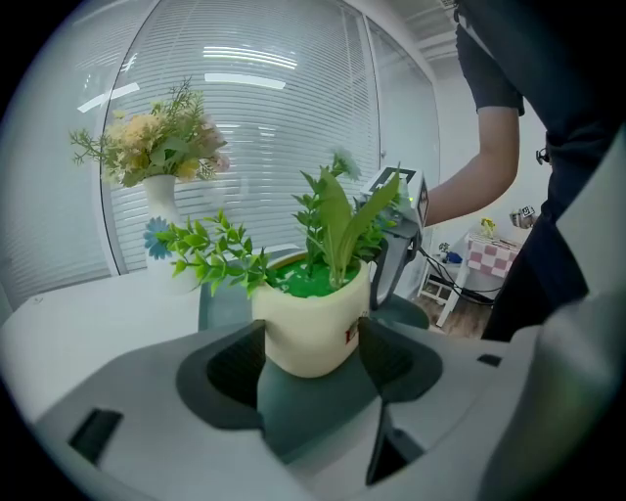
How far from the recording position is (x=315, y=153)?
466mm

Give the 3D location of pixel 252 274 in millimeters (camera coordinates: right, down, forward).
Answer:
(-39, 15, 89)

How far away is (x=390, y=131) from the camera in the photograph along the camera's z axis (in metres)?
0.613

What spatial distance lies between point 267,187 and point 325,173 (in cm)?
39.9

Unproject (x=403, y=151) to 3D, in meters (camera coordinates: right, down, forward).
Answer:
(0.545, -0.602, 0.707)

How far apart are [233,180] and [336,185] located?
405 millimetres

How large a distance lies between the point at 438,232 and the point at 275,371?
1607 millimetres

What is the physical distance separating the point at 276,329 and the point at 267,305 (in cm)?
1.6

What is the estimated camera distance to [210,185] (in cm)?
34.1

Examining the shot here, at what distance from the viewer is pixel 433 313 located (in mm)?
1035

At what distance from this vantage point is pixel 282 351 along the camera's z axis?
8.6cm

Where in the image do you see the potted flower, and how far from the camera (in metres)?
(311, 327), 0.075 metres

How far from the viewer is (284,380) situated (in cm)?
9.6

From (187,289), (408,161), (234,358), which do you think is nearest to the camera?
(234,358)

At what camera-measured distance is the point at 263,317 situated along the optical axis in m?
0.086

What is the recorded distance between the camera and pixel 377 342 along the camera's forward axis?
6.5 cm

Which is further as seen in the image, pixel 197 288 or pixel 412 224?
pixel 197 288

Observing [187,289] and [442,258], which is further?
[442,258]
